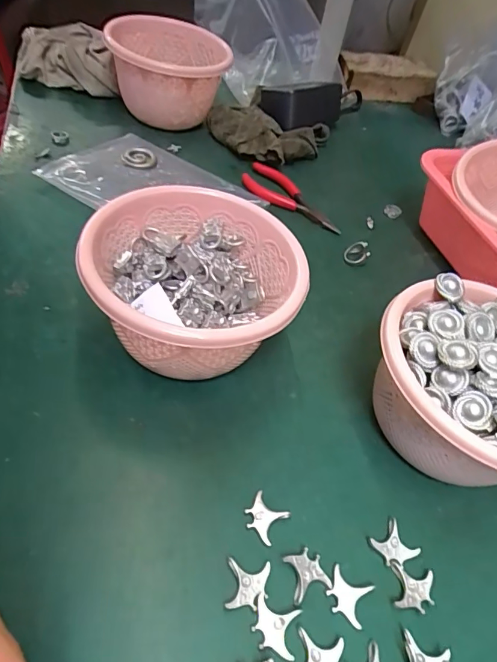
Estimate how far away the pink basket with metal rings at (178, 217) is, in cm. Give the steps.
Edges: (75, 270), (309, 270)
Real span ≈ 17.3 cm
Span in pixels = 309 − 75 = 234 px
Focal length ≈ 440 px
Depth = focal length × real span / span in pixels = 440 × 17.3 / 234 = 32.5 cm
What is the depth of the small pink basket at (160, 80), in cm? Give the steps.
Edges: (113, 58), (233, 58)
Real span ≈ 15.4 cm
Span in pixels = 233 − 113 = 120 px
Depth = focal length × real span / span in pixels = 440 × 15.4 / 120 = 56.5 cm
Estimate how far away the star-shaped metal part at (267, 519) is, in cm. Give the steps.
Edges: (256, 493), (288, 518)
Real span ≈ 2.5 cm
Span in pixels = √((288 − 256)² + (518 − 493)²) = 41 px
Depth = focal length × real span / span in pixels = 440 × 2.5 / 41 = 26.8 cm
